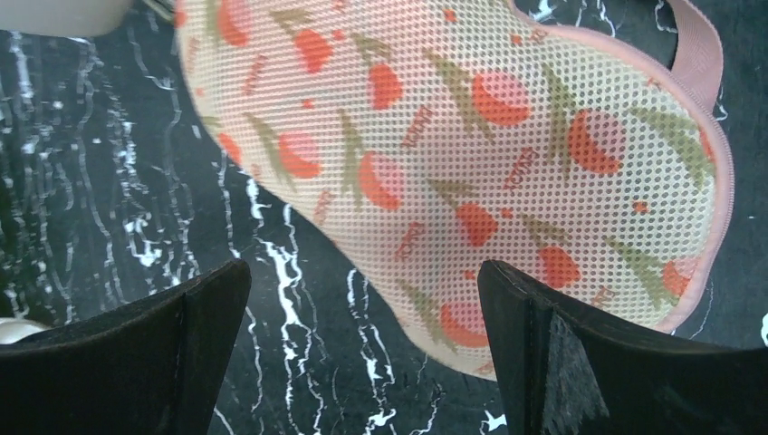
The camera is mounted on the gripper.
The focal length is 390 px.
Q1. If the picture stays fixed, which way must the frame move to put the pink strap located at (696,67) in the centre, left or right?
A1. right

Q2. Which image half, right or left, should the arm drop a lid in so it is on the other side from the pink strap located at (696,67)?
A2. left

